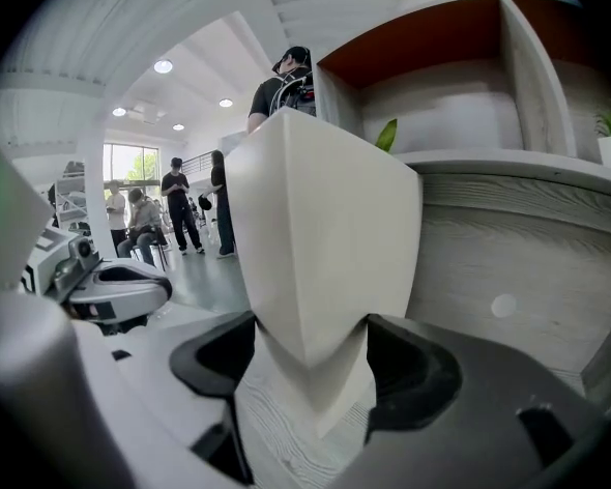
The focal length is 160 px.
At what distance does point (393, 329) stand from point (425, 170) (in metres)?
0.227

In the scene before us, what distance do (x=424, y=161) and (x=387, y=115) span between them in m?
0.205

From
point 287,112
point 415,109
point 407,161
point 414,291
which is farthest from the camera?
point 414,291

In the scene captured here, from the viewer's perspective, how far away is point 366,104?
0.256 m

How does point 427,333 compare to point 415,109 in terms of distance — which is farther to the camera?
point 415,109

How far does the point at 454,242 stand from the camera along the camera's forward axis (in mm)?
209

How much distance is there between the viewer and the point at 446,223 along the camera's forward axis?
21.2cm

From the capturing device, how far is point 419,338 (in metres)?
0.045

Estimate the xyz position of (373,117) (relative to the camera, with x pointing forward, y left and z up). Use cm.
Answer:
(25.8, -14.2, 27.0)

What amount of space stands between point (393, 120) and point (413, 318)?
404 millimetres

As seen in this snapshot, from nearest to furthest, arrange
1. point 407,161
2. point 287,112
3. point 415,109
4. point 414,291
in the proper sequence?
point 287,112
point 407,161
point 415,109
point 414,291

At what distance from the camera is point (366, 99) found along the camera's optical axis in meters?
0.251

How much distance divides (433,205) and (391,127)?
150 millimetres

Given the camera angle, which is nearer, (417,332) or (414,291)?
(417,332)

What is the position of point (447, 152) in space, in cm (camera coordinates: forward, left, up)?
(10.6, -14.1, 9.1)

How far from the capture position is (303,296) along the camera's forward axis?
2.07 inches

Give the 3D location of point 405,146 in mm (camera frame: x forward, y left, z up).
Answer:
(235, -190, 187)

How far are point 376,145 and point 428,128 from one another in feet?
0.351

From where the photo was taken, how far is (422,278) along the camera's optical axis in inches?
10.69

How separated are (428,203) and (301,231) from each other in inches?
11.34

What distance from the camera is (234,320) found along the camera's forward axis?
70mm

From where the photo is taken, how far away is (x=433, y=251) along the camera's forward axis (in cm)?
24.3
